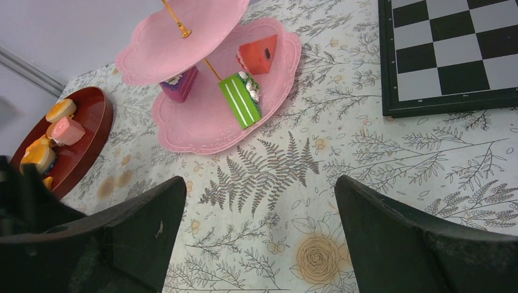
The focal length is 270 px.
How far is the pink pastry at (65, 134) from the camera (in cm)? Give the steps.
Real span ≈ 5.6 cm
Edge pixels: (58, 143), (76, 121)
Span in the image = sqrt((76 - 58)^2 + (143 - 121)^2) = 28 px
Distance from the camera = focal length * real span / span in the image = 270 * 5.6 / 28 = 54.0 cm
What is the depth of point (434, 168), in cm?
23.6
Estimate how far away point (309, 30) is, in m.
0.404
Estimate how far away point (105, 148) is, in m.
0.498
